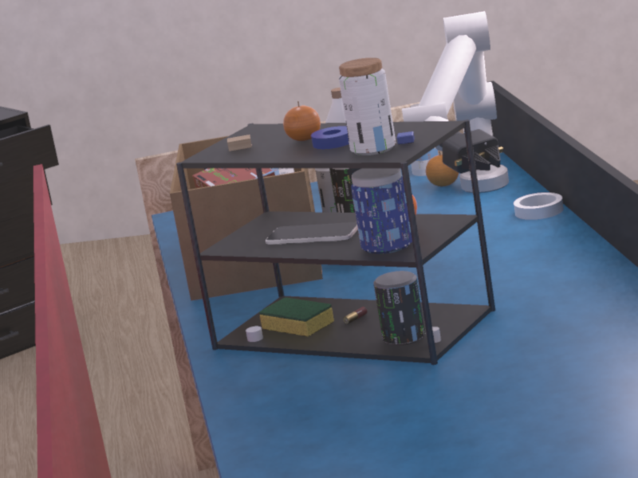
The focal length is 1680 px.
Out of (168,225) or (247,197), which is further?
(168,225)

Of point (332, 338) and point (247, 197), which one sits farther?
point (247, 197)

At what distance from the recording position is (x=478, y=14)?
3.438m

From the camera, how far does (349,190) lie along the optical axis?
3412mm

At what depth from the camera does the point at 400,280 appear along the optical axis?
110.85 inches

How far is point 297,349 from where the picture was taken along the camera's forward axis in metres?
2.897

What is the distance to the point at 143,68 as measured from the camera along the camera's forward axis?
5938 mm

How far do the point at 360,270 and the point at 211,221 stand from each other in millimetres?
305

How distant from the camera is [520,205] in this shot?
11.193 ft

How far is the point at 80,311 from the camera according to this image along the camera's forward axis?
17.845 ft

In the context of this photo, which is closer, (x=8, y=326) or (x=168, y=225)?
(x=168, y=225)

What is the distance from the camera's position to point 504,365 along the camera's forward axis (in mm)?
2710

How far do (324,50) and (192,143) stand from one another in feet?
7.668

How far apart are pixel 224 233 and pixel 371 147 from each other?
581 mm

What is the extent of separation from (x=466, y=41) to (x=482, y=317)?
73.8 cm

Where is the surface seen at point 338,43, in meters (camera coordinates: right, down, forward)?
(0.068, -0.678, 5.808)

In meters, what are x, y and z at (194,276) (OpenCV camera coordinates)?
(-0.240, 0.072, 3.243)
